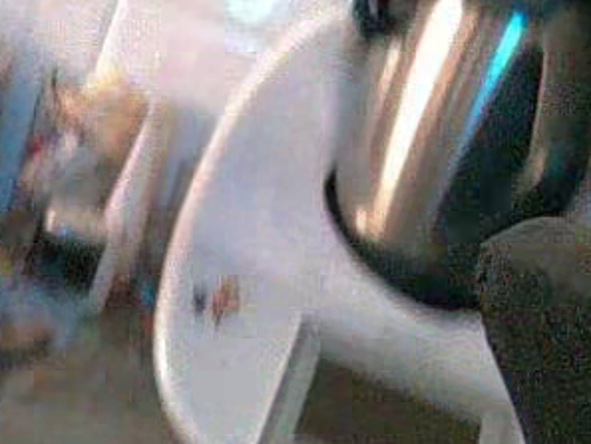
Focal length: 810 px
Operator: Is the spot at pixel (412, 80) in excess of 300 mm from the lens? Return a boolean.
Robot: true
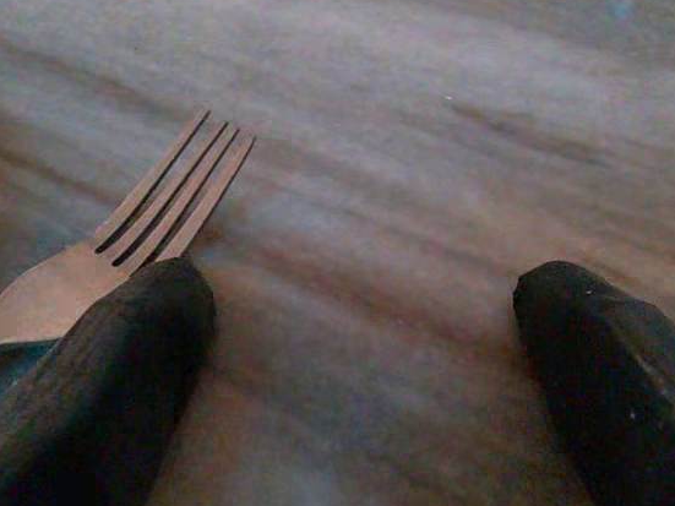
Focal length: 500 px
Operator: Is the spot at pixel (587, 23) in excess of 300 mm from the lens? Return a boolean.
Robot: false
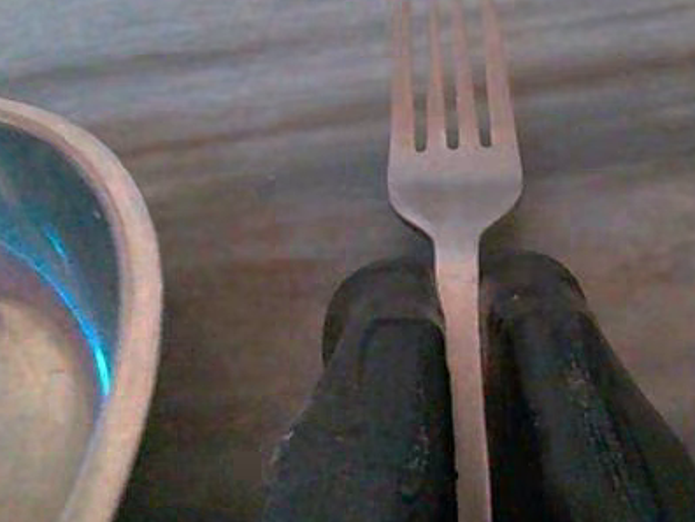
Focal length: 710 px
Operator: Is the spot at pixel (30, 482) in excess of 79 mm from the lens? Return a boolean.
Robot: true
